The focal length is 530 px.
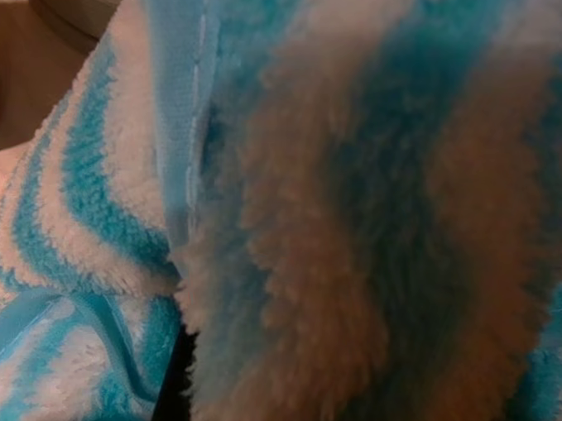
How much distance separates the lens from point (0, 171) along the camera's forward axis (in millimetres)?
243

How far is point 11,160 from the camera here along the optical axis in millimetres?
245

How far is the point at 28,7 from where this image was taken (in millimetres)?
267

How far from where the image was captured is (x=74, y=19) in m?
0.242

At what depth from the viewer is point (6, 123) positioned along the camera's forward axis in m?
0.249
